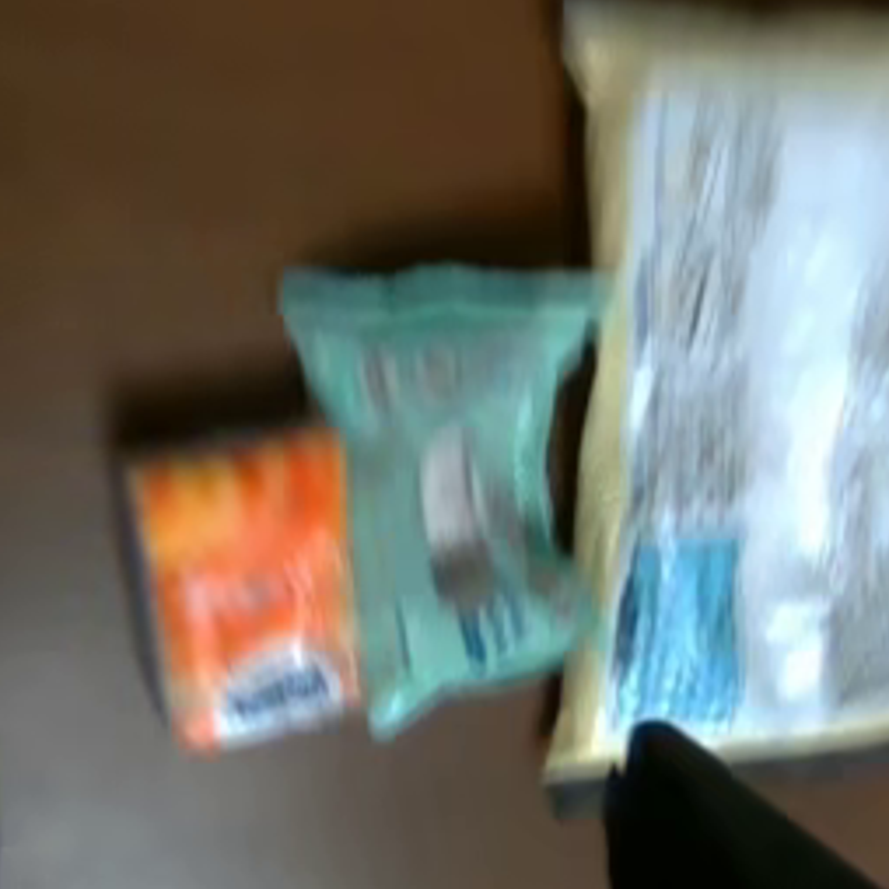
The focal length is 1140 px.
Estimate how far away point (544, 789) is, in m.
0.349
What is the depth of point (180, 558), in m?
0.273
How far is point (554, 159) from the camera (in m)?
0.315
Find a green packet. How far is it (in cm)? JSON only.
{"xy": [442, 348], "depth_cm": 28.7}
